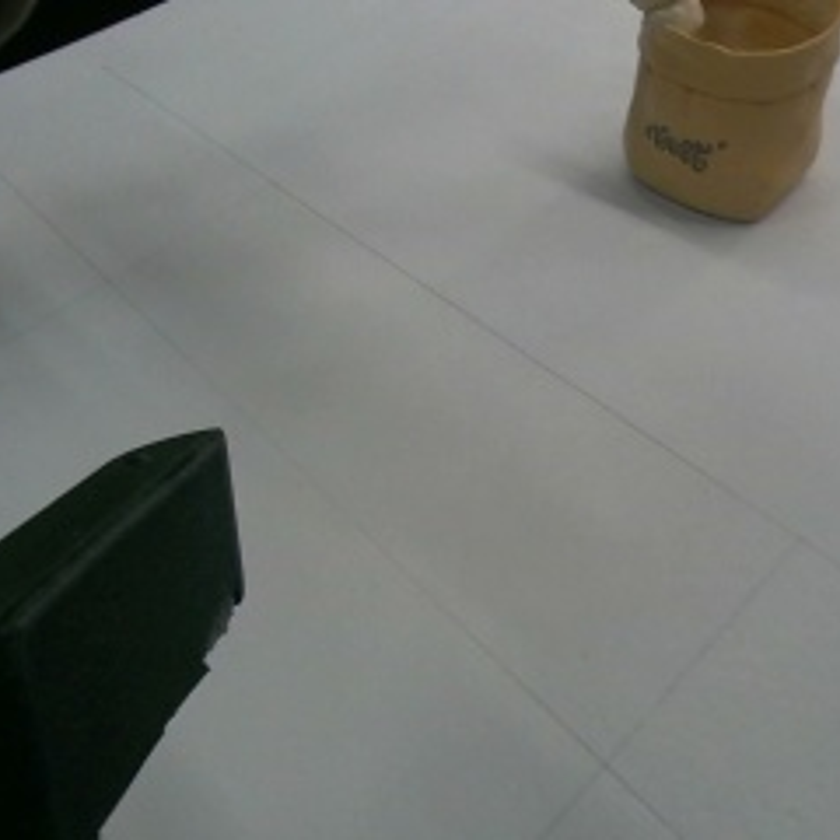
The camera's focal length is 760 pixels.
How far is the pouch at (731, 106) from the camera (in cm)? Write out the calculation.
Actual size ≈ 7.6 cm
Edge pixels: (630, 98), (819, 114)
Size in the image = √((819 − 630)² + (114 − 98)²) = 190 px
Distance = focal length × actual size ÷ size in the image = 760 × 7.6 ÷ 190 = 30.4 cm
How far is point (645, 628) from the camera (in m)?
0.228
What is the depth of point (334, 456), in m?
0.277
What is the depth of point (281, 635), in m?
0.237
